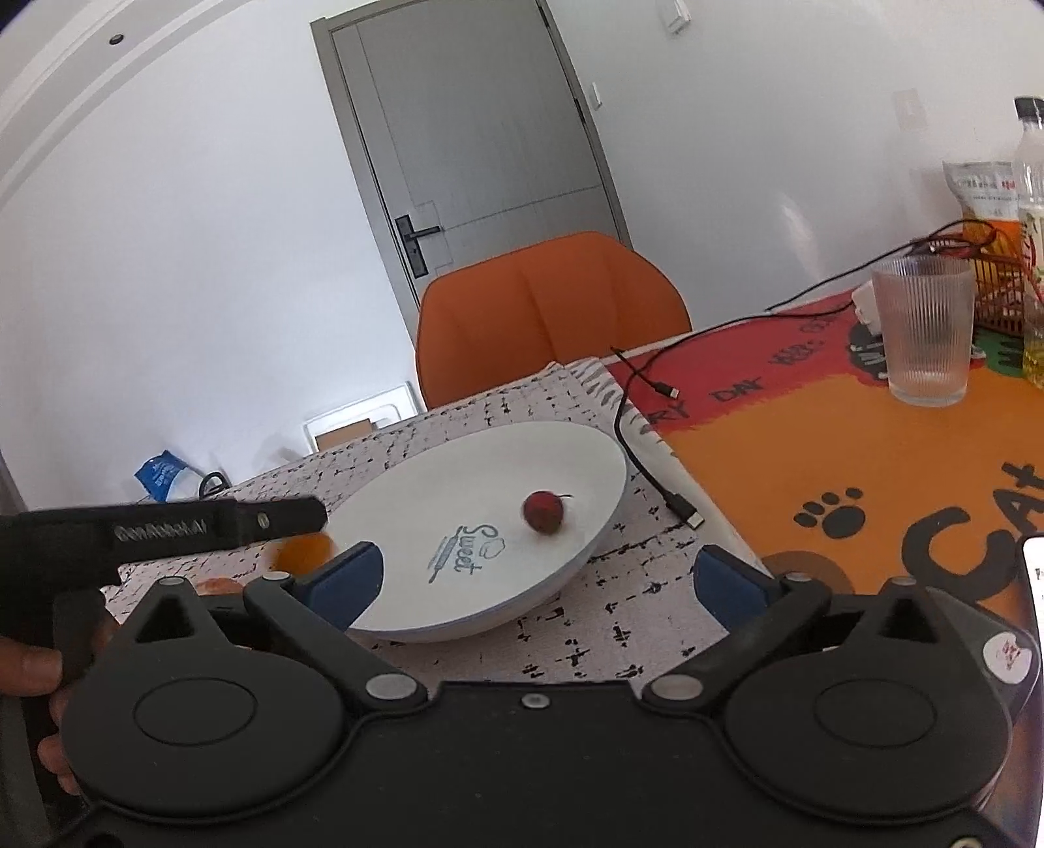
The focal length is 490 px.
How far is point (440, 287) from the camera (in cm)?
82.9
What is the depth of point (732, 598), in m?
0.103
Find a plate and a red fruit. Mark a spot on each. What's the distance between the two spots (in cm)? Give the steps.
Plate: at (465, 566), depth ≈ 27.7 cm
Red fruit: at (541, 511), depth ≈ 27.5 cm
Difference in the image plane ≈ 5.6 cm
Depth difference = 27.7 − 27.5 = 0.2 cm
Distance = √(difference in the image plane² + depth difference²) = √(5.6² + 0.2²) = 5.6 cm
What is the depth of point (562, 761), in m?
0.044
